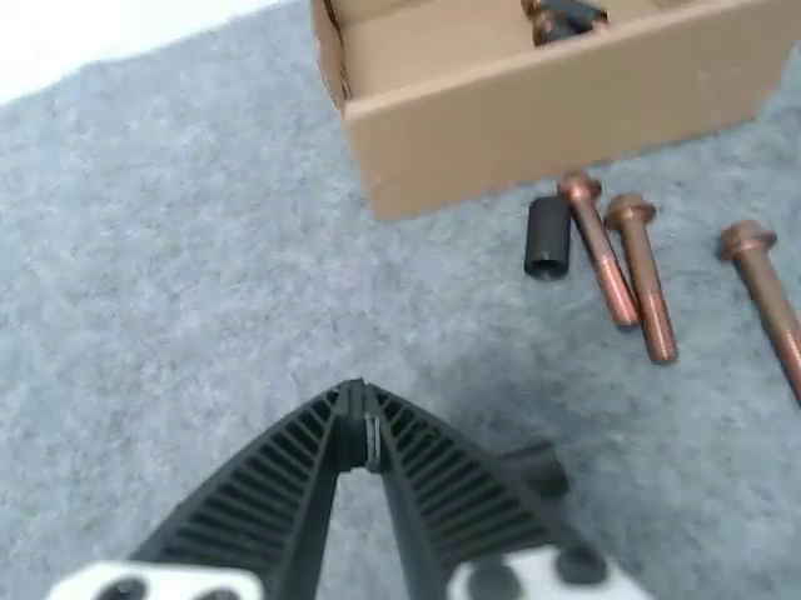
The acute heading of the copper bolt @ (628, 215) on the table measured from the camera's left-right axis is 85°.
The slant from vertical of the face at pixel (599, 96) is 1°.
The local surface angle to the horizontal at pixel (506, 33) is 0°.
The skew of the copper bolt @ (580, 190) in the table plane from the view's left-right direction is 79°.
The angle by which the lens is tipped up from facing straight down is 35°.
